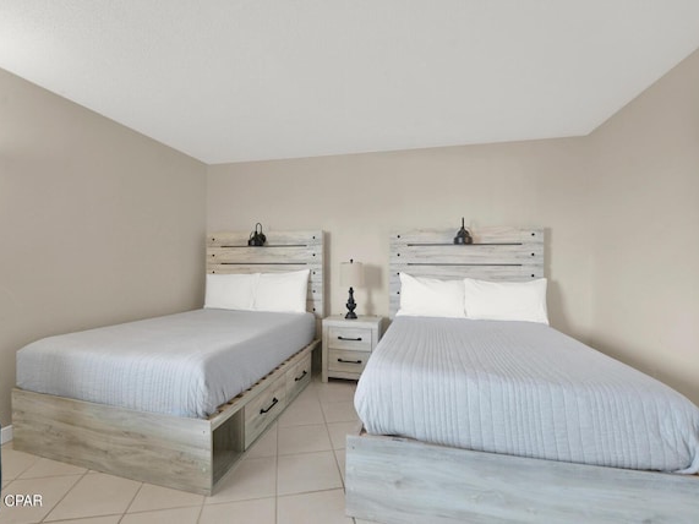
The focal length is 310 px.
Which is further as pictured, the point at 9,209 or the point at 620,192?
the point at 620,192

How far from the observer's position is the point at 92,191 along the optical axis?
7.83ft

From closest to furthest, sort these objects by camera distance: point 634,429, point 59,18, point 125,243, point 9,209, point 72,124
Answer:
point 634,429 → point 59,18 → point 9,209 → point 72,124 → point 125,243

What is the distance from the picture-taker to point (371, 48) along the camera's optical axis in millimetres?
1661

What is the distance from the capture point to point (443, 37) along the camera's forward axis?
1.58 metres

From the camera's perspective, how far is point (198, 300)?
3547 millimetres

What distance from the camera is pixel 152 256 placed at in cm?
294

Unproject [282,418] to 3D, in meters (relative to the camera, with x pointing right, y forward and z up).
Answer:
(-0.49, 2.22, -1.13)

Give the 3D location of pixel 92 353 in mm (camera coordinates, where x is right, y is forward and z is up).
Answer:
(-1356, 1618, -482)

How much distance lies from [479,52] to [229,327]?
7.69ft

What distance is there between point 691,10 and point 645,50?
275 millimetres

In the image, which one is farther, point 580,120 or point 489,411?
point 580,120

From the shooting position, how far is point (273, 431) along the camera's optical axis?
2043 millimetres

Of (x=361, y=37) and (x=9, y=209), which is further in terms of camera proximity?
(x=9, y=209)

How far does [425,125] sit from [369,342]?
1.94 m

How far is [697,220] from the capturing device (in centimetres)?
172

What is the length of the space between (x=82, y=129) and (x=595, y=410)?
351cm

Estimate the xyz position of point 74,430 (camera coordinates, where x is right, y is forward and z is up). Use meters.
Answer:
(-1.45, 1.61, -0.89)

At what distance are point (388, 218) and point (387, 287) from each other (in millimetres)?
706

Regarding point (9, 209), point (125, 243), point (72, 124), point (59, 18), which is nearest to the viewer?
point (59, 18)

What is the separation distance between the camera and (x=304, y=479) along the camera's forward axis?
5.23 ft

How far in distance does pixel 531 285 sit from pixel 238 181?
3195 millimetres

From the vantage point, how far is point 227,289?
3.18m
